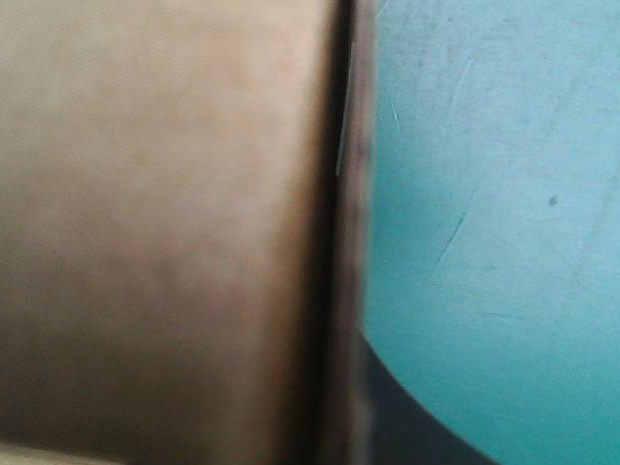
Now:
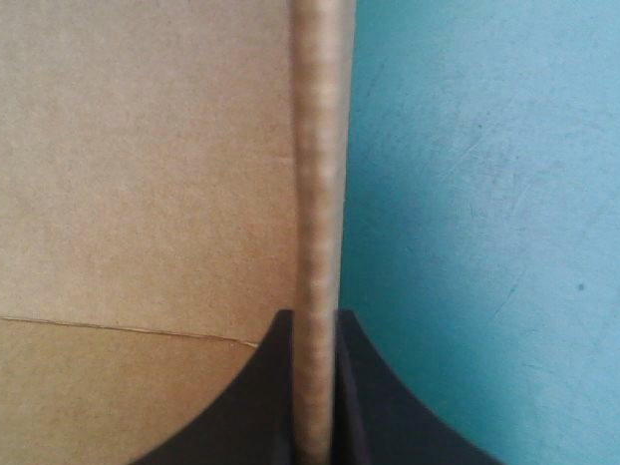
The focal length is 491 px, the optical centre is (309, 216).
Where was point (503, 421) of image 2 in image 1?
[466, 386]
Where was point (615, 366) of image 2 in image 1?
[602, 297]
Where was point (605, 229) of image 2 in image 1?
[582, 112]
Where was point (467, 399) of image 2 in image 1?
[418, 368]
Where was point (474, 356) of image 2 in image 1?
[421, 315]
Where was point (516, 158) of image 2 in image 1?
[449, 20]
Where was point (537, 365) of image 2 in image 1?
[502, 312]
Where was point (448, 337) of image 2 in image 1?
[383, 297]
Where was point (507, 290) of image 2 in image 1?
[455, 222]
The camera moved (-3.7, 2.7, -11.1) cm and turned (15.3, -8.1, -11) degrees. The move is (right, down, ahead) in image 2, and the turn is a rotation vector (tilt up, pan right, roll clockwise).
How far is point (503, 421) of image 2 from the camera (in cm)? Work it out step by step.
In image 1: (466, 386)
Lens distortion: small
Without the rotation = (466, 386) rotated by (-15.3, 8.1, 11) degrees = (521, 611)
Shift in y = 611 − 421 = 190 px
Pixels from centre = 611 − 216 = 395 px
Depth = (focal length × move down − pixels from centre × move ahead) ÷ shift = (491 × 2.7 − 395 × (-11.1)) ÷ 190 = (1325.7 − (-4384.5)) ÷ 190 = 5710.2 ÷ 190 = 30.1 cm
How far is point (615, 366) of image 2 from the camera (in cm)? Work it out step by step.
In image 1: (602, 297)
Lens distortion: small
Without the rotation = (602, 297) rotated by (-15.3, 8.1, 11) degrees = (705, 536)
Shift in y = 536 − 366 = 170 px
Pixels from centre = 536 − 216 = 320 px
Depth = (focal length × move down − pixels from centre × move ahead) ÷ shift = (491 × 2.7 − 320 × (-11.1)) ÷ 170 = (1325.7 − (-3552)) ÷ 170 = 4877.7 ÷ 170 = 28.7 cm
